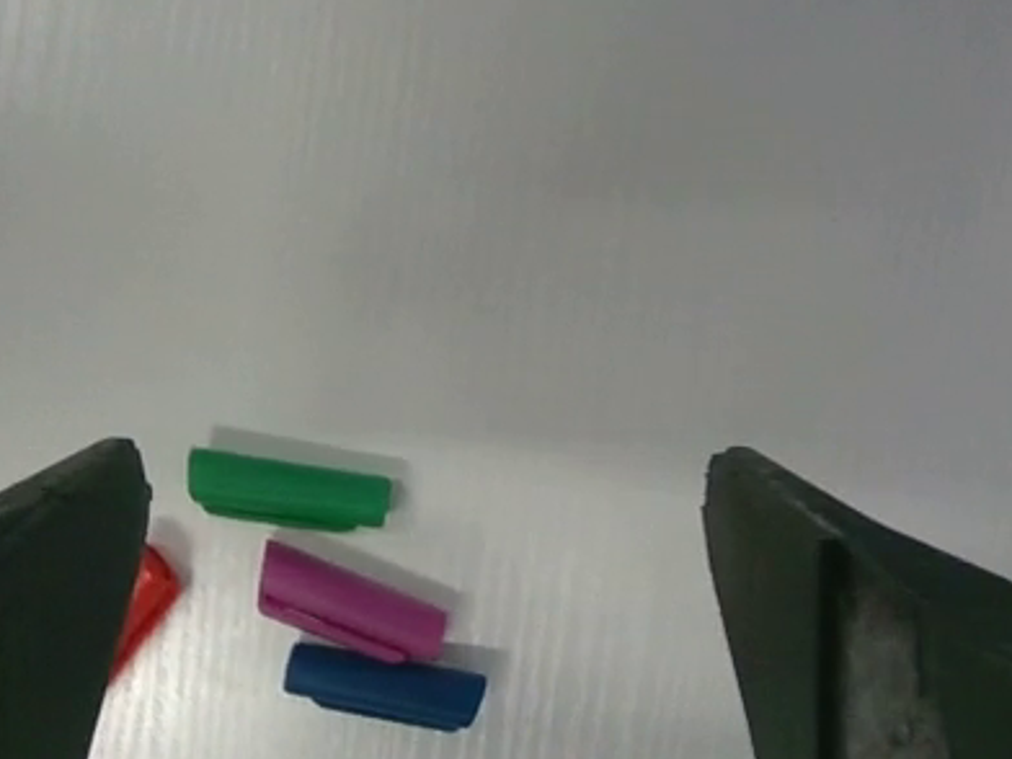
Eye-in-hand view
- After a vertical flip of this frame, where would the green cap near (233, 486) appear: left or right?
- Left
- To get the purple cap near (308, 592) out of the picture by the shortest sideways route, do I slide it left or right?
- Left
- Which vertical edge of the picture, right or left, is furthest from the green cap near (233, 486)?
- Right
